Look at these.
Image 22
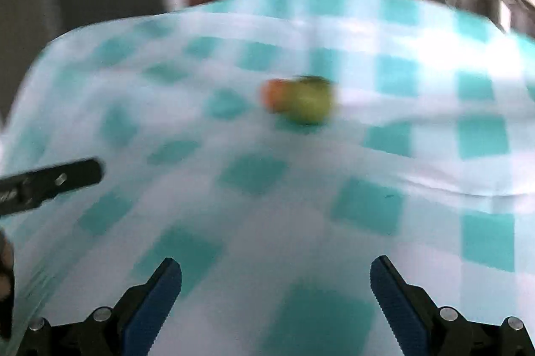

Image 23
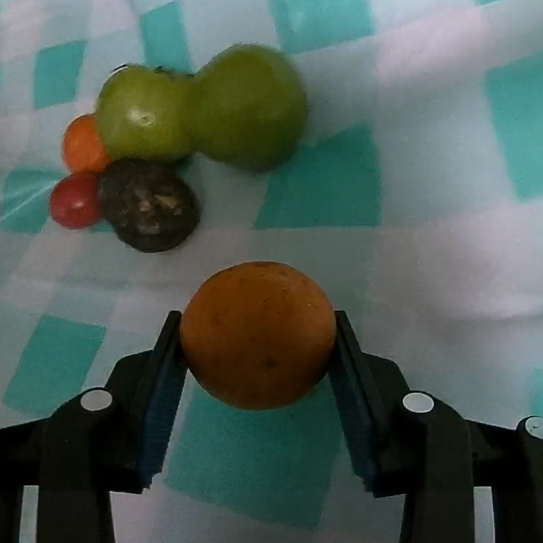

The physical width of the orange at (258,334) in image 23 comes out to 0.039 m.
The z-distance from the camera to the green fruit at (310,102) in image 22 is 0.300 m.
